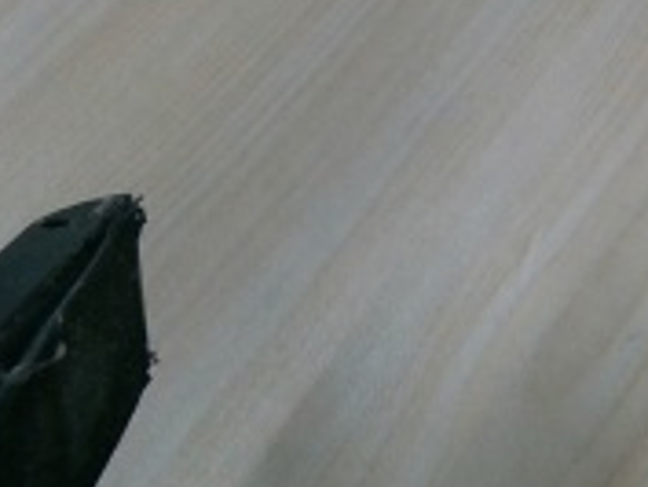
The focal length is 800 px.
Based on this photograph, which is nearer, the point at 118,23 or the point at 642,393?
the point at 642,393

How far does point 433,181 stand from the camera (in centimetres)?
14.7

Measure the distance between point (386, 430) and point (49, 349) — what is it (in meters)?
0.067

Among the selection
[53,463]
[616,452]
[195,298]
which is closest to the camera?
[53,463]

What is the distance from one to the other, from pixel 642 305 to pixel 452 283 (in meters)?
0.032

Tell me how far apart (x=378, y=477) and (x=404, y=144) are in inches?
2.41

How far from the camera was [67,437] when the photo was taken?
7.9 centimetres

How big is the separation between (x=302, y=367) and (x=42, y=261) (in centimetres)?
6.2

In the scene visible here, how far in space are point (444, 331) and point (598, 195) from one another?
38 millimetres

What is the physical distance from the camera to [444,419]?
0.420ft

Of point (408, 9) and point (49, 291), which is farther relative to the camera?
point (408, 9)

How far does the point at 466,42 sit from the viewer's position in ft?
0.525

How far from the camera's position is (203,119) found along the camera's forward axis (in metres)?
0.162

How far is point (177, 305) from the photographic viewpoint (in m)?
0.144

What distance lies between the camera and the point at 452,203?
0.144 m

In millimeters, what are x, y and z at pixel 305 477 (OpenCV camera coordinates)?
(-3, 36, 128)

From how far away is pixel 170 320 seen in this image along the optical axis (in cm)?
14.3

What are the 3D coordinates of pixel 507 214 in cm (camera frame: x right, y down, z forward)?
(3.3, -0.5, 14.2)

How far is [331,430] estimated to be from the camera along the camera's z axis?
13.0 cm

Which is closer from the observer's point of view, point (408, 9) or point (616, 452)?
point (616, 452)

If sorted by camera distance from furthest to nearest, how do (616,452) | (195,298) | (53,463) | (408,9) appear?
(408,9)
(195,298)
(616,452)
(53,463)

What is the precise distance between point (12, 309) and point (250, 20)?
11.4 cm

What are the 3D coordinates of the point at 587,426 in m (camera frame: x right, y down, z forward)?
(0.041, 0.028, 0.124)
